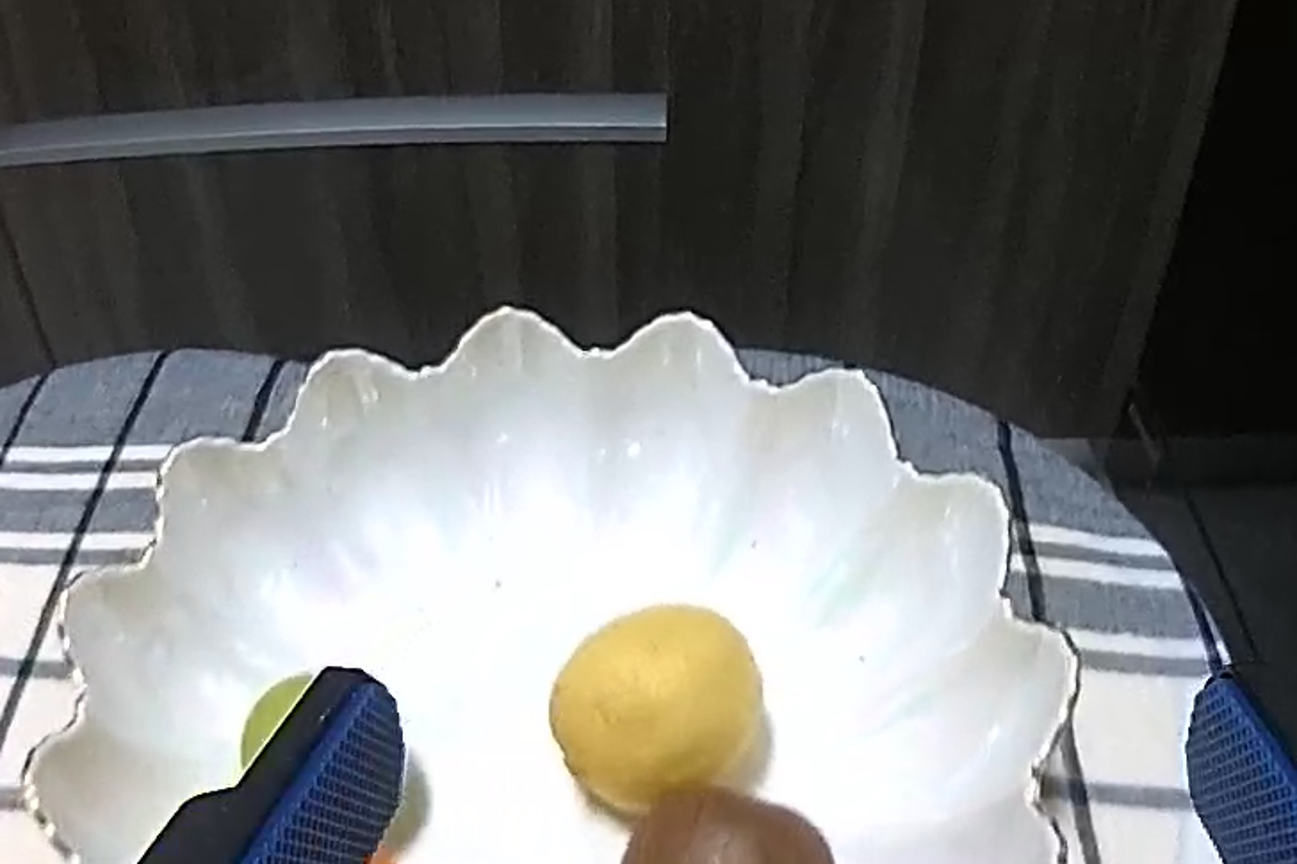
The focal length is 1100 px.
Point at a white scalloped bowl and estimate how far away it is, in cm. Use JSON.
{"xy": [435, 531], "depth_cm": 36.5}
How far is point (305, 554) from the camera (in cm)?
34.2
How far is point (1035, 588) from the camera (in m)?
0.389
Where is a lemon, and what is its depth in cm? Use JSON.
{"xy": [663, 700], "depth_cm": 28.1}
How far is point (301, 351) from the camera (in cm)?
89.4
